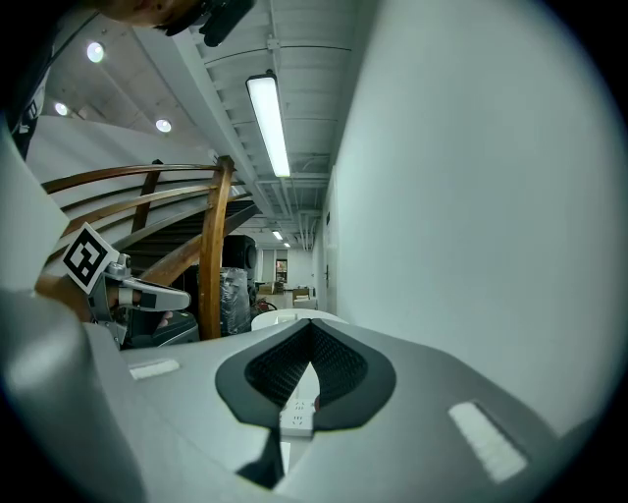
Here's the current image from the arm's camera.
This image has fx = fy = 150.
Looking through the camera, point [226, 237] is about 8.3 feet away.
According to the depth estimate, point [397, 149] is 1.2 feet from the camera.
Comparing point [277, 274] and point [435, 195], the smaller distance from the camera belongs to point [435, 195].
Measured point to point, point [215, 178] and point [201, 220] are 2.5 feet apart.
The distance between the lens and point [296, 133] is 4.5 feet.
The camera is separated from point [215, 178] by 4.3 feet.
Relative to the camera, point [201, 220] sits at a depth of 5.8 feet.
